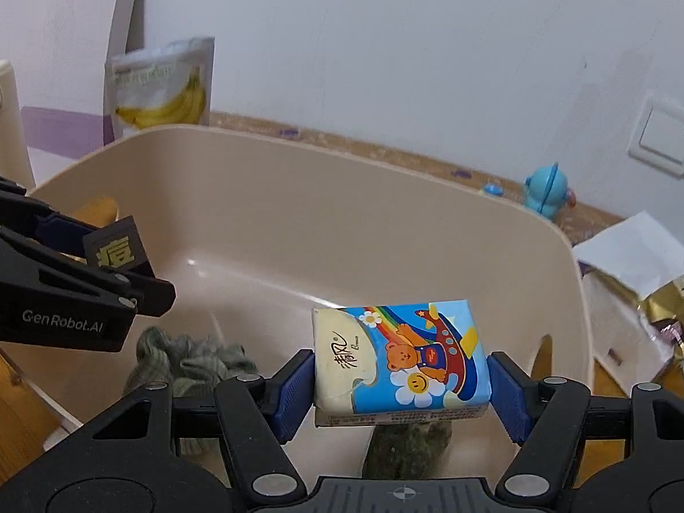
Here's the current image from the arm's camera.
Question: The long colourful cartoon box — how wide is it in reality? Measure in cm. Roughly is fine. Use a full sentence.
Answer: The real width of the long colourful cartoon box is roughly 6 centimeters.

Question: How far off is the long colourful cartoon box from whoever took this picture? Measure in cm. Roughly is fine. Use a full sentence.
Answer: Looking through the camera, the long colourful cartoon box is about 14 centimeters away.

